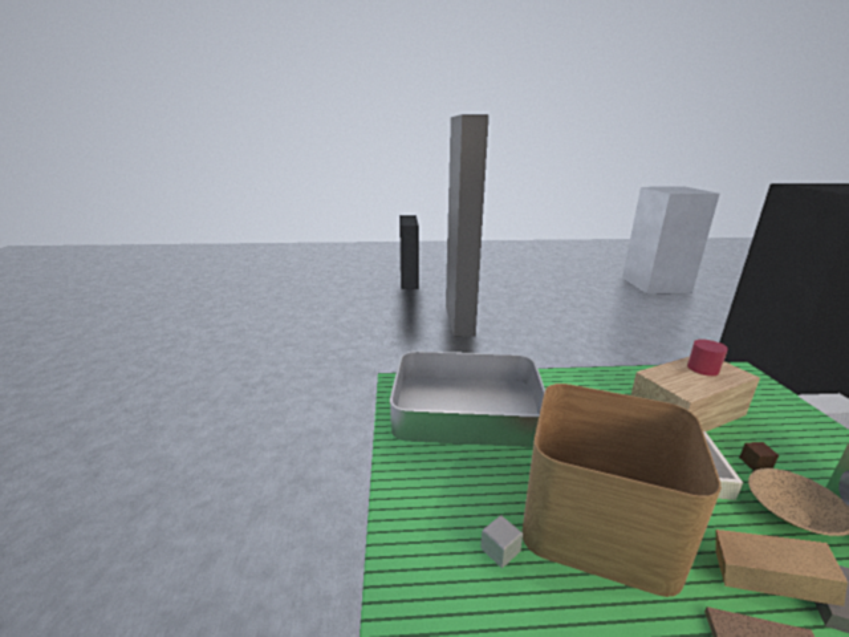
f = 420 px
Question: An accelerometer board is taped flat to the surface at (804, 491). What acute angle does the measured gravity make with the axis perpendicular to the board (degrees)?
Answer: 40 degrees

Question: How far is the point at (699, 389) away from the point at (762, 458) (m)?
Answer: 0.114 m

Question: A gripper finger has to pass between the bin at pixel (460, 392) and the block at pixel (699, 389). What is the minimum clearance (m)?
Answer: 0.152 m

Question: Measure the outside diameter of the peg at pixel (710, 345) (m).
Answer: 0.046 m

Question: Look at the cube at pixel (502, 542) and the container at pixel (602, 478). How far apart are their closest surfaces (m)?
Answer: 0.011 m

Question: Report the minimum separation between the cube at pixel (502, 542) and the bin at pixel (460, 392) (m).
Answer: 0.152 m

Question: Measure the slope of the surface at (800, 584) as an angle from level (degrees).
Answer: 90 degrees

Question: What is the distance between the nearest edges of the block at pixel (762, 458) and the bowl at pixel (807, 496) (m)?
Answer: 0.023 m

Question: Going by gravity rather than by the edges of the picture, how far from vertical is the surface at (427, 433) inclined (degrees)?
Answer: 0 degrees

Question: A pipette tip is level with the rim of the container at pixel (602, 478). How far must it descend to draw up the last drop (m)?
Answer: 0.134 m

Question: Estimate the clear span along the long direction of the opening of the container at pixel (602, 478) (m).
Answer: 0.165 m

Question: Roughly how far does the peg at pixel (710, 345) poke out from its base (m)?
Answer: 0.044 m

